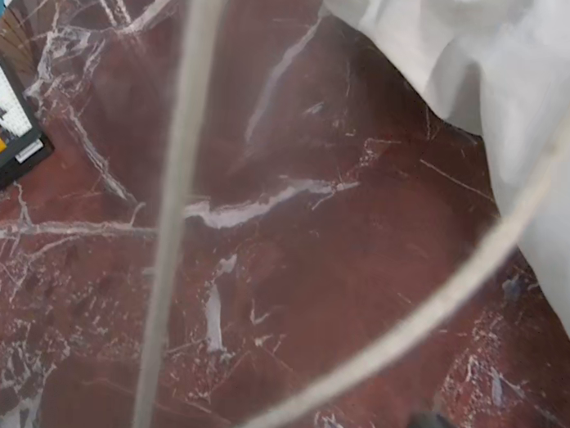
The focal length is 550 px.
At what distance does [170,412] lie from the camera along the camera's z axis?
0.274 meters

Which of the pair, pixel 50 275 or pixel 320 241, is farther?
pixel 50 275

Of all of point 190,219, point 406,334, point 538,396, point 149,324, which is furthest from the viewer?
point 190,219

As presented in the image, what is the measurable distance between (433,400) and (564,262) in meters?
0.077

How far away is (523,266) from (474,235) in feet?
0.076

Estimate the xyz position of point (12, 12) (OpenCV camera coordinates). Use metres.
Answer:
(-0.281, -0.194, 0.511)

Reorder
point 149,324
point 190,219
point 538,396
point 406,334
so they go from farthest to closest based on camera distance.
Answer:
point 190,219 > point 149,324 > point 406,334 > point 538,396

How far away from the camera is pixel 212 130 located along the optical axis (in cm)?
36.0

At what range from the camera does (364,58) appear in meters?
0.363

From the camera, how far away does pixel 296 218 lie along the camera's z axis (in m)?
0.313

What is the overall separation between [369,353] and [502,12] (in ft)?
0.490

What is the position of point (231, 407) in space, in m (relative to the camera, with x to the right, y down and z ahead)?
(-0.027, 0.082, 0.270)

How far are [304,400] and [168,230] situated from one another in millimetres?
119

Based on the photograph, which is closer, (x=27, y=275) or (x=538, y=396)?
(x=538, y=396)

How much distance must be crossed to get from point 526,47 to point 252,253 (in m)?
0.159

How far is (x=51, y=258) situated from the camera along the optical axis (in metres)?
0.336

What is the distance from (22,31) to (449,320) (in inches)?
17.41

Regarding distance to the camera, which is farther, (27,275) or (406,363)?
(27,275)

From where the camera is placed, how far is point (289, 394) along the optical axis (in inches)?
10.56

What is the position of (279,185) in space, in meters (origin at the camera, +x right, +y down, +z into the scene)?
(-0.005, -0.017, 0.327)

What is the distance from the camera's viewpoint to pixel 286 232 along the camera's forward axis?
1.020 feet

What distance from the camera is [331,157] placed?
1.077ft

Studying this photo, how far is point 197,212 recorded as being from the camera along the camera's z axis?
0.330 metres
